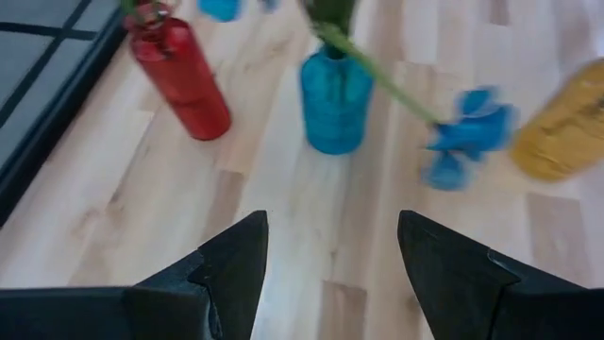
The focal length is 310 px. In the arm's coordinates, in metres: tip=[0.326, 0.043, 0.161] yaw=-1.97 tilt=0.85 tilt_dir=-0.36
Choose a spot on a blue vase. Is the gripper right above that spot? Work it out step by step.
Blue vase: at (336, 81)
Where the gripper would land: (327, 292)
Offset right in the picture ≈ 0.011 m
Offset up in the picture ≈ 0.141 m
Picture right, in the arm's axes = (cos(yaw), sin(yaw)) = (cos(-1.97), sin(-1.97)) = (-0.389, -0.921)
Picture up, in the arm's axes = (-sin(yaw), cos(yaw)) = (0.921, -0.389)
Move = offset right × picture right + offset up × picture up = 0.011 × (-0.389, -0.921) + 0.141 × (0.921, -0.389) = (0.126, -0.065) m
Goal = tip + move = (0.326, 0.043) + (0.126, -0.065) = (0.452, -0.022) m
Length of the move = √(0.126² + (-0.065)²) = 0.142 m
Lined up (within 0.02 m)? 0.142 ≥ 0.02, so no
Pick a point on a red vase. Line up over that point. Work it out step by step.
Red vase: at (164, 46)
Where the gripper would land: (327, 292)
Offset right in the picture ≈ -0.122 m
Offset up in the picture ≈ 0.164 m
Picture right, in the arm's axes = (cos(yaw), sin(yaw)) = (cos(-1.97), sin(-1.97)) = (-0.389, -0.921)
Picture up, in the arm's axes = (-sin(yaw), cos(yaw)) = (0.921, -0.389)
Move = offset right × picture right + offset up × picture up = -0.122 × (-0.389, -0.921) + 0.164 × (0.921, -0.389) = (0.199, 0.049) m
Goal = tip + move = (0.326, 0.043) + (0.199, 0.049) = (0.525, 0.092) m
Length of the move = √(0.199² + 0.049²) = 0.205 m
Already lined up (within 0.02 m)? 0.205 ≥ 0.02, so no
